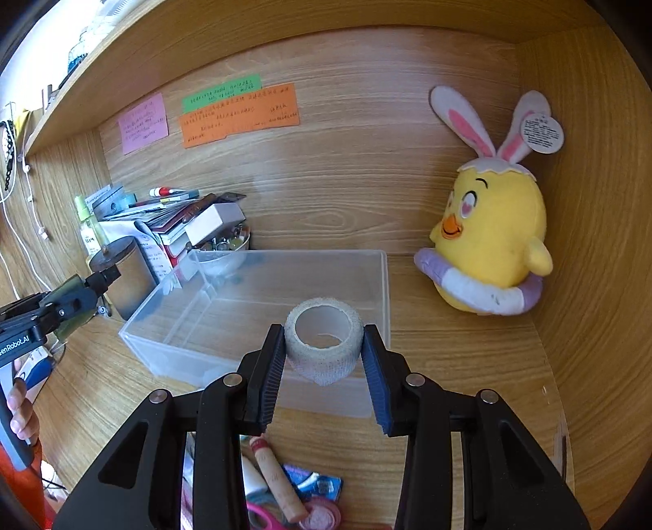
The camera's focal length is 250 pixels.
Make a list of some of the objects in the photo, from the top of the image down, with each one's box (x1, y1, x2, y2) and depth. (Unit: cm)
- orange paper note: [179, 83, 300, 148], 29.4 cm
- yellow plush toy: [414, 86, 553, 315], 19.7 cm
- purple paper note: [118, 93, 169, 155], 32.4 cm
- white box: [186, 203, 245, 245], 33.5 cm
- brown cylindrical container: [89, 236, 156, 320], 30.2 cm
- clear plastic box: [119, 250, 390, 417], 30.1 cm

